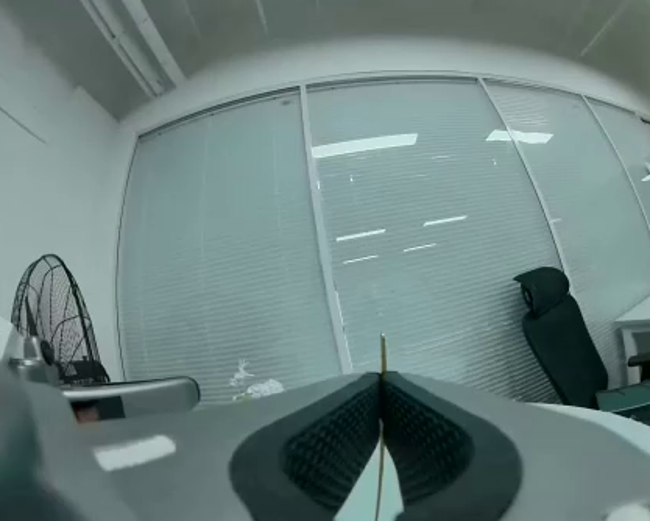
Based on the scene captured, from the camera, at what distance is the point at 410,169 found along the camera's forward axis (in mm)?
963

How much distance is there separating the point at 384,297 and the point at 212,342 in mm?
713

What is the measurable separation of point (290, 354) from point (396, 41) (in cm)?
194.7

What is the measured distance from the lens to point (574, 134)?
0.878m

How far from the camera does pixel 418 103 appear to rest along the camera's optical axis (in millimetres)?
1047

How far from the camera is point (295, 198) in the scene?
1.016 m

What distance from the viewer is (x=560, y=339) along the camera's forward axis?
0.567 metres

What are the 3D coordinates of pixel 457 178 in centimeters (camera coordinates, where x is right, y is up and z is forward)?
(58.7, 37.9, 92.2)

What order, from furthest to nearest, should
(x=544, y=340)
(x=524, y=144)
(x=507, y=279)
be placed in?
(x=524, y=144), (x=507, y=279), (x=544, y=340)

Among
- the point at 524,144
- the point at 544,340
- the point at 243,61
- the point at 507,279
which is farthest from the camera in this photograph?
the point at 243,61

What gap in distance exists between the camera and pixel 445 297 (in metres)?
0.824

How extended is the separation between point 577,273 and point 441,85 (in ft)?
4.218

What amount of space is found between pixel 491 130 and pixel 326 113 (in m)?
0.888

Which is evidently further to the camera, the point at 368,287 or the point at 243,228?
the point at 243,228

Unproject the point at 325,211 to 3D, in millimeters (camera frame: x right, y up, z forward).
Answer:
(-3, 203, 977)

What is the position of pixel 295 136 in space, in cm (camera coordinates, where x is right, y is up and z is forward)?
(-16.2, 60.0, 109.7)

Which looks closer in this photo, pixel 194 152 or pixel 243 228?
pixel 243 228

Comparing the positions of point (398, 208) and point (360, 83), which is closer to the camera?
point (398, 208)

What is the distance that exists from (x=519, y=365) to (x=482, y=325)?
254mm

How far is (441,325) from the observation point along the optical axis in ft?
2.638

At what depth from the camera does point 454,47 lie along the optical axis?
3.749 feet

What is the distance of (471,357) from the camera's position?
2.477ft

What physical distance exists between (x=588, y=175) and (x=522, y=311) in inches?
40.83
